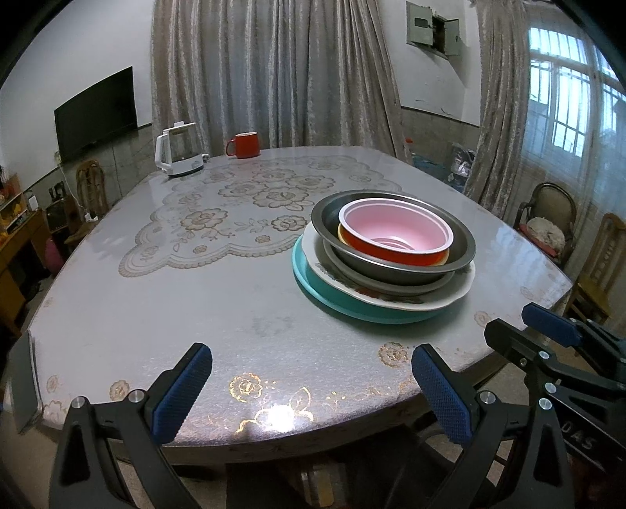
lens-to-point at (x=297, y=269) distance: 26.2 centimeters
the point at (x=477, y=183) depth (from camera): 193.6 centimeters
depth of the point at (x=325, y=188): 50.0 centimeters
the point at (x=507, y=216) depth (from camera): 178.8 centimeters
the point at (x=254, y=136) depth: 73.0 centimeters
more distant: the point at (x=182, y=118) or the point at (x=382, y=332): the point at (x=182, y=118)
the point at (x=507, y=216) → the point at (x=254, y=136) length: 242.5 centimeters
